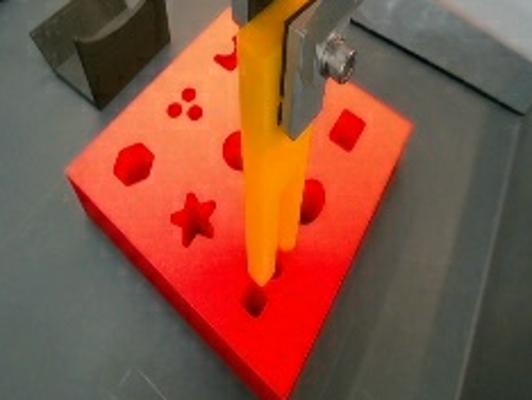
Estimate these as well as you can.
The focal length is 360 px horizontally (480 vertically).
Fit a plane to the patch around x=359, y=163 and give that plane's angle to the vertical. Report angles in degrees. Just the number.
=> 89
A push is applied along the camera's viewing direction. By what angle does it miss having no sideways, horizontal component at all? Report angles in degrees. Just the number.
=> 32
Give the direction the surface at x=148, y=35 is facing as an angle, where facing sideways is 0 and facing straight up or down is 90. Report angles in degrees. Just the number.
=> 0
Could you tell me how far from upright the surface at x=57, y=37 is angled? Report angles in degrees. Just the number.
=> 36
